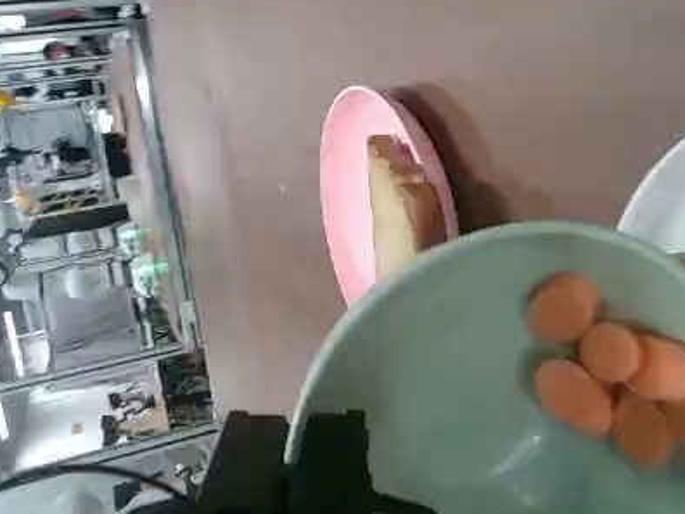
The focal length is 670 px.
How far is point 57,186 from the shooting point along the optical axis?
14.942 feet

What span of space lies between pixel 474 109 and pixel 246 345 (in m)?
0.932

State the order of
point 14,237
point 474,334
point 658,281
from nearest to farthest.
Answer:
1. point 658,281
2. point 474,334
3. point 14,237

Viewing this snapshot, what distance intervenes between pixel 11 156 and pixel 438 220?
3.813 metres

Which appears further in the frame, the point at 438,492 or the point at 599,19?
the point at 599,19

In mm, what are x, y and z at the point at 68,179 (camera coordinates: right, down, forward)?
(-1897, -541, 4591)

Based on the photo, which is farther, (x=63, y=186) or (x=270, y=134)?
(x=63, y=186)

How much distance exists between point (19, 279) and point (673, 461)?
3.437 metres

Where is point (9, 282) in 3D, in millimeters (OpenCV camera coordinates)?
(-1589, 122, 3175)

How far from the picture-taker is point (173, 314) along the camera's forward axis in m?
2.744

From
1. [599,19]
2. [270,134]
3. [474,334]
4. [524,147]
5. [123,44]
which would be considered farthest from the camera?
[123,44]

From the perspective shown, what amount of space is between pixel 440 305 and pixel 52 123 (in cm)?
488.7

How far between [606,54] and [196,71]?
987mm

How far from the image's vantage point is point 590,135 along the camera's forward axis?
284mm

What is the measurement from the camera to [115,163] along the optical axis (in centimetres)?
374.0

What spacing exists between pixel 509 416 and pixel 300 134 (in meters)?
0.516

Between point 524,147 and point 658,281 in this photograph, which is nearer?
point 658,281

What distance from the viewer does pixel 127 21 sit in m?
2.192

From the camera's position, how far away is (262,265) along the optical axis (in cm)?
95.6

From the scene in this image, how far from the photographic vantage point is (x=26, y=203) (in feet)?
14.582

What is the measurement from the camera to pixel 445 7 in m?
0.370

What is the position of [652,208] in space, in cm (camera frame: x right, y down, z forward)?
(11.0, -1.7, 23.7)

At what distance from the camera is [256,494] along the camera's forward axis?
11.7 cm
